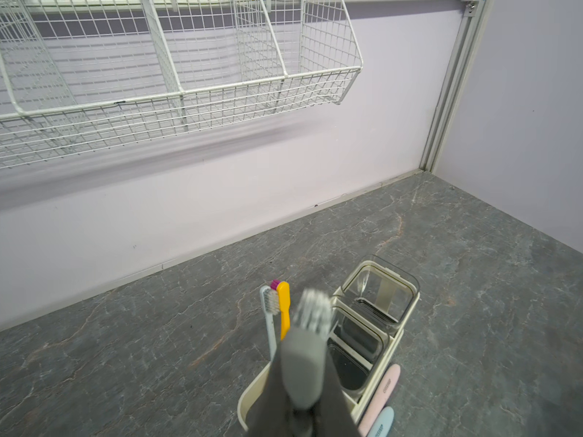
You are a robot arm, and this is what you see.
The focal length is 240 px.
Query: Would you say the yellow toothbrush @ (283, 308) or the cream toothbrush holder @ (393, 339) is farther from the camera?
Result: I'd go with the cream toothbrush holder.
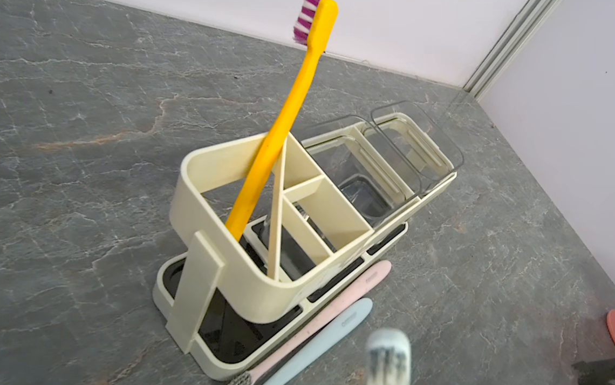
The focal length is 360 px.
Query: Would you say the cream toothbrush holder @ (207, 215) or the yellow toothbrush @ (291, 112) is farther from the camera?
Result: I'd go with the yellow toothbrush.
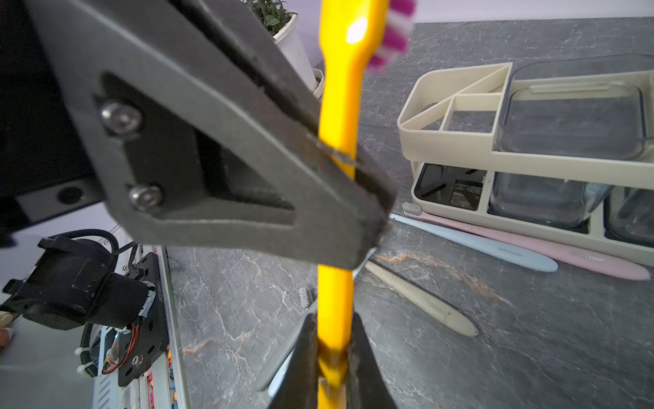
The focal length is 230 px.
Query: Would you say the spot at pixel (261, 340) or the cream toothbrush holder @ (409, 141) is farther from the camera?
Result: I'd go with the spot at pixel (261, 340).
